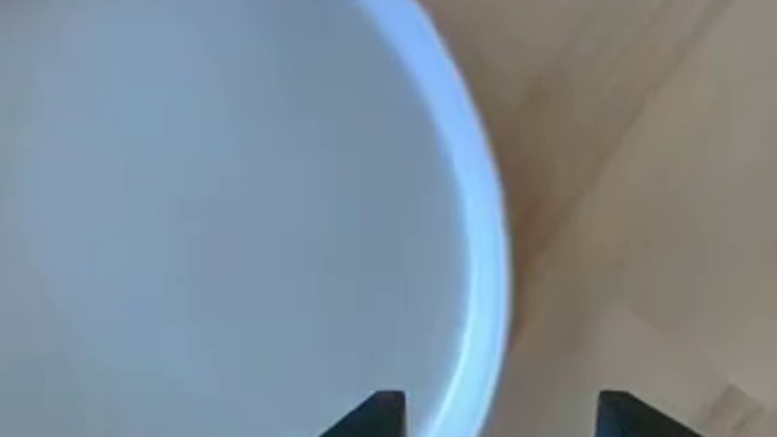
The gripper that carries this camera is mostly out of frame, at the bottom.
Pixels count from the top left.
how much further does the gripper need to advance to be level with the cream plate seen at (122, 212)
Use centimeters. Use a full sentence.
Along where the gripper points, the separation between its tips and the cream plate seen at (122, 212) is 8.8 centimeters.
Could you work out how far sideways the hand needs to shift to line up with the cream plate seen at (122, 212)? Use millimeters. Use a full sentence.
In the left-right direction, the cream plate seen at (122, 212) is displaced from the claw by 87 millimeters to the left.
